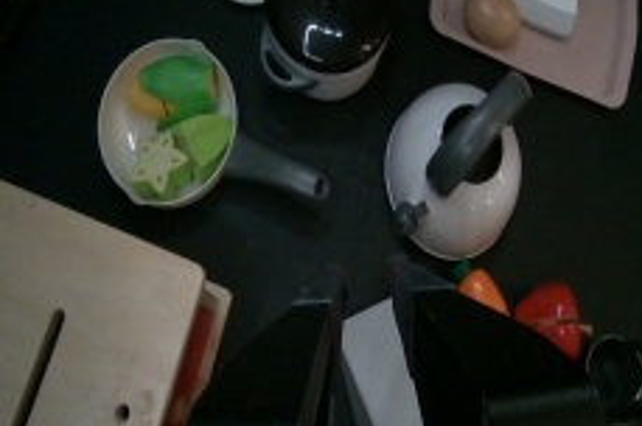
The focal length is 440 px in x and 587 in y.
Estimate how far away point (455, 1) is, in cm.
44.9
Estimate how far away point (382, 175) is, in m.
0.408
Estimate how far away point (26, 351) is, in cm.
20.6
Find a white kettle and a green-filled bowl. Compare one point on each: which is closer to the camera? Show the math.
White kettle: at (458, 166), depth ≈ 30.1 cm
Green-filled bowl: at (169, 119), depth ≈ 37.2 cm
Compare the depths: 30.1 < 37.2
Answer: white kettle
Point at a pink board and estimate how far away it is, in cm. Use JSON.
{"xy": [604, 21], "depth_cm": 46.0}
